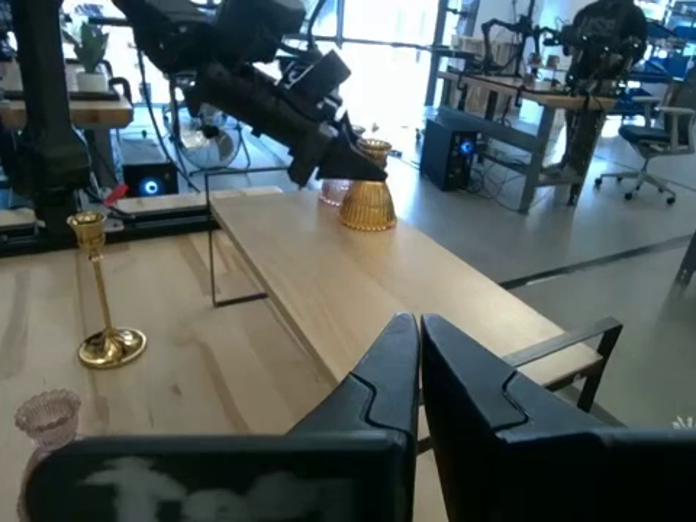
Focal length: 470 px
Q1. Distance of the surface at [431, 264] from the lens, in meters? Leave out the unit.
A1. 0.466

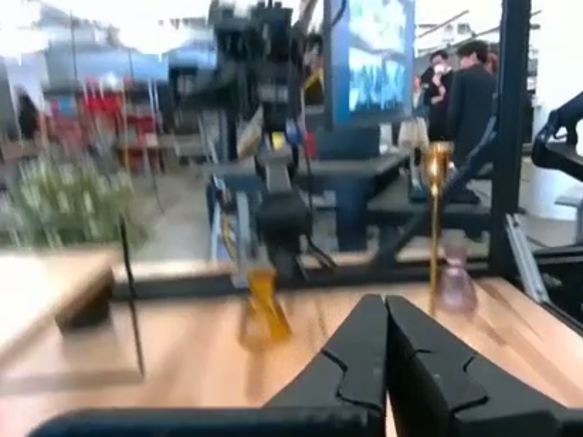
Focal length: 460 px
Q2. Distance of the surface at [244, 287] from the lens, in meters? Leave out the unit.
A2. 0.741

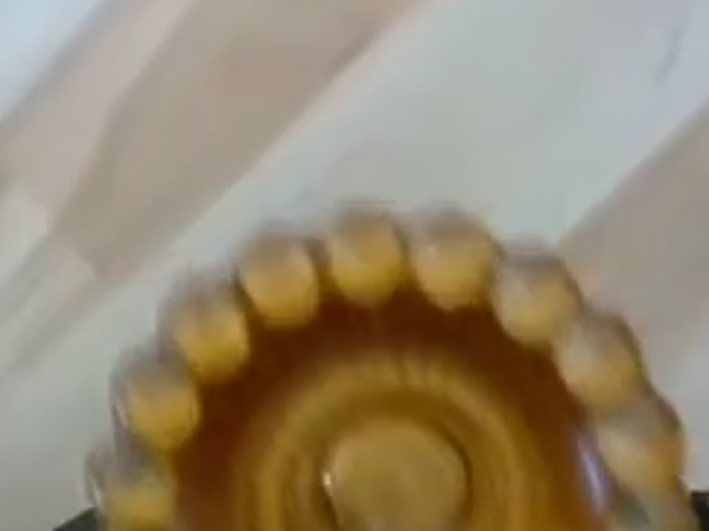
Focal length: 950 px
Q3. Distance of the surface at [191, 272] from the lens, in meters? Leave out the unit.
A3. 0.162

